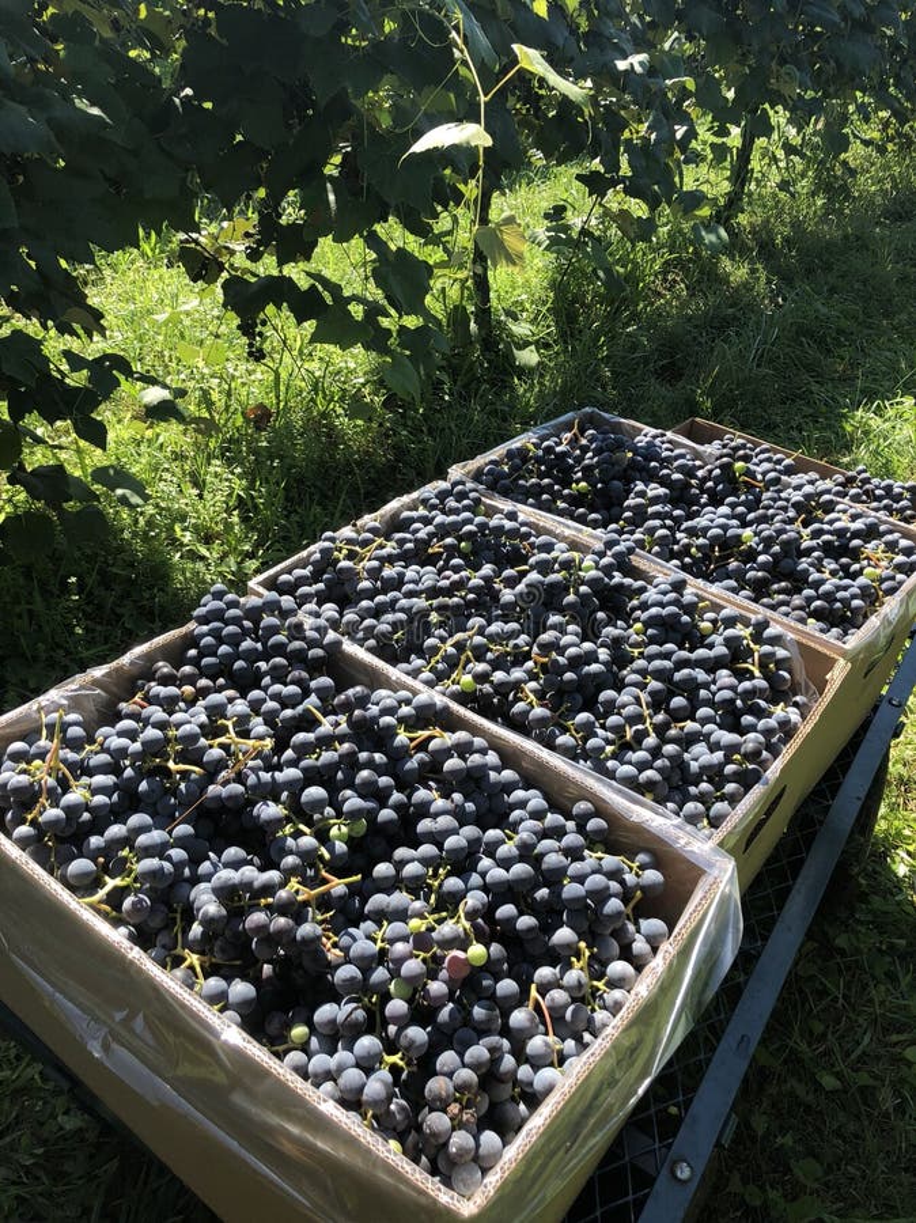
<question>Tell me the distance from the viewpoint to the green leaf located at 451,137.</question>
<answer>roughly 1.479 m</answer>
